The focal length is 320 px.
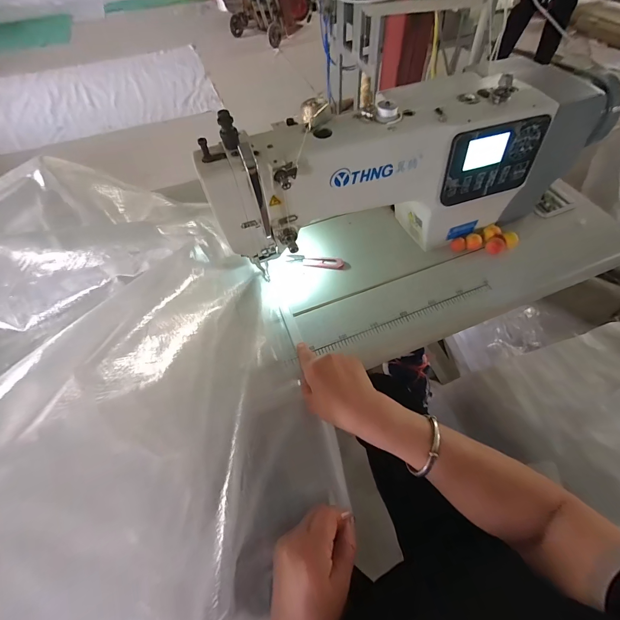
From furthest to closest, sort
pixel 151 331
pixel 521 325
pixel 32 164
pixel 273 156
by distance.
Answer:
pixel 521 325 > pixel 32 164 > pixel 151 331 > pixel 273 156

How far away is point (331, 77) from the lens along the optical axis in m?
1.744

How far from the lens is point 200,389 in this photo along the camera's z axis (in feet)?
1.329

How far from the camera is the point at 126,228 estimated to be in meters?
0.521

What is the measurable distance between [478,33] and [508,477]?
782mm

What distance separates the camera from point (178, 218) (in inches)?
23.61

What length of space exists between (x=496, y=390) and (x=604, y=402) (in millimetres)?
208

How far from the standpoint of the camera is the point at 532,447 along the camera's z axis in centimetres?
66.1

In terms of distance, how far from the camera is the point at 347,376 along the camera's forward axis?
1.276 feet

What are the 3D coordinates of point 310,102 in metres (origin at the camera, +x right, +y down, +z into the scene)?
(0.002, -1.158, 1.747)

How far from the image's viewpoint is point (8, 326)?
1.668 ft

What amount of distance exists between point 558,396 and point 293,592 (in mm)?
664

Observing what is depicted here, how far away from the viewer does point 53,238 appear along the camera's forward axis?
20.33 inches

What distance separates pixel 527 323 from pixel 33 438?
1068mm

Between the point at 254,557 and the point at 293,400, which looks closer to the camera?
the point at 254,557

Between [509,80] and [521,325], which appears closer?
[509,80]

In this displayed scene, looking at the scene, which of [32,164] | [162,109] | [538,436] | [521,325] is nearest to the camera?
[32,164]

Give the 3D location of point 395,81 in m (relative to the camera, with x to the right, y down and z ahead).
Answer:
(0.268, -0.719, 0.964)

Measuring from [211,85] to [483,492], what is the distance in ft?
9.398

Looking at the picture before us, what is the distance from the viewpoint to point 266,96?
2269 mm

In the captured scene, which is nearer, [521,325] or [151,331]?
[151,331]

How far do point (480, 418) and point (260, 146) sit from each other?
2.353 feet

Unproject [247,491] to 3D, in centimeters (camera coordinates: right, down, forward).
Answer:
(-6.8, 19.9, 37.1)
